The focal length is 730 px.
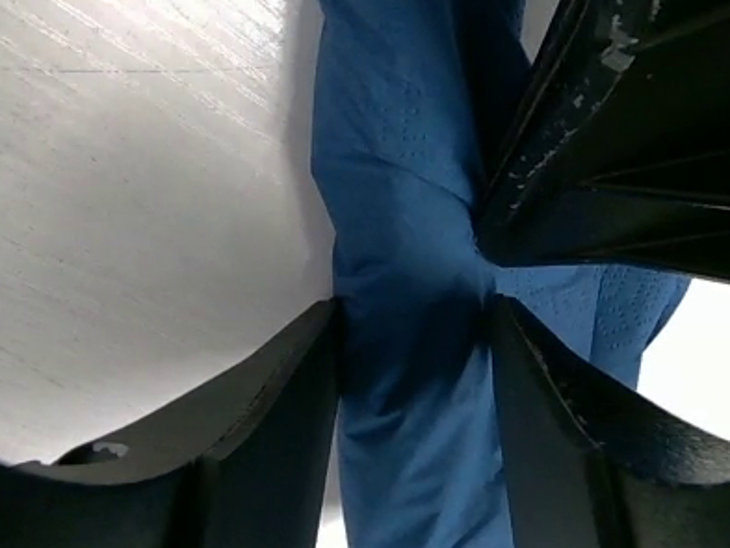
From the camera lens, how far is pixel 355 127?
0.391 feet

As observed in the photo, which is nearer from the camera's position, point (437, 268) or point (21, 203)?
point (21, 203)

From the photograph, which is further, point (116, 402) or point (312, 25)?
point (116, 402)

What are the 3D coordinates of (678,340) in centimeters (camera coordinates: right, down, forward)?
(9.0, 1.9, 20.4)

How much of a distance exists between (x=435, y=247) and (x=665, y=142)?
0.160 feet

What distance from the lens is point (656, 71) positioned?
3.20 inches

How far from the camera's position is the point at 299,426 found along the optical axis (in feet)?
0.35

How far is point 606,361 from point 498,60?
0.09m

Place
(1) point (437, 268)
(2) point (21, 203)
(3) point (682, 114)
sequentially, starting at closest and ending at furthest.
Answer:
(3) point (682, 114) < (2) point (21, 203) < (1) point (437, 268)

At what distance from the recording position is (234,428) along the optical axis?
0.08 metres

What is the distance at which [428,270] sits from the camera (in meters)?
0.14

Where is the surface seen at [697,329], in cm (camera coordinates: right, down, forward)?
(9.6, 1.6, 20.5)

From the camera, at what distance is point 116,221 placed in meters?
0.12

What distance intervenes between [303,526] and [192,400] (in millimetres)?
29

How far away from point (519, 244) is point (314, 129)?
4.3 centimetres

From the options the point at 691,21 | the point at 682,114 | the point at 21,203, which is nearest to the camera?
the point at 691,21

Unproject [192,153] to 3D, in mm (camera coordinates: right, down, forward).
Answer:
(-28, -20, 121)

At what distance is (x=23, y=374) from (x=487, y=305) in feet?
0.28

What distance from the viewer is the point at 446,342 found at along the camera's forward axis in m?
0.14

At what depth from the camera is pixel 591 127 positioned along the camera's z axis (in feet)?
0.31

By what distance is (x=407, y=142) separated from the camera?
0.12 meters

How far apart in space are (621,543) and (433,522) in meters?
0.10

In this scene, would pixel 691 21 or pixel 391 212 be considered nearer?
pixel 691 21
